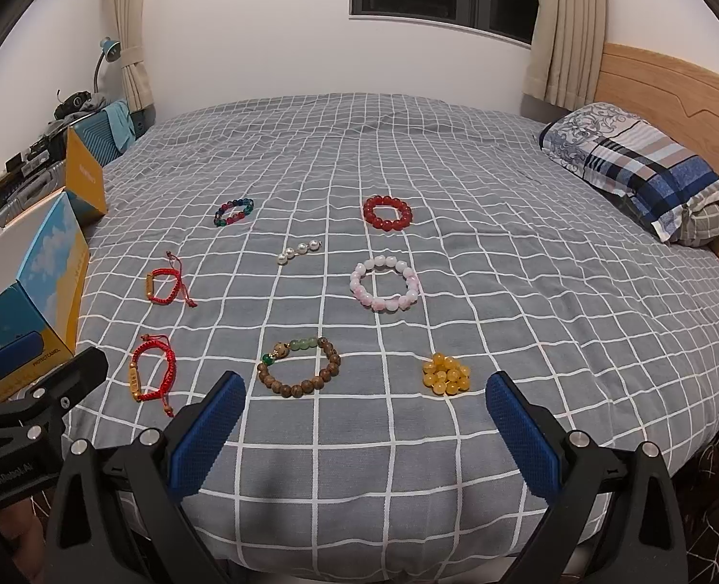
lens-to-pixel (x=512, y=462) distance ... 0.16 m.
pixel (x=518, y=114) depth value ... 1.04 m.
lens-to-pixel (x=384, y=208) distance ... 0.42 m.
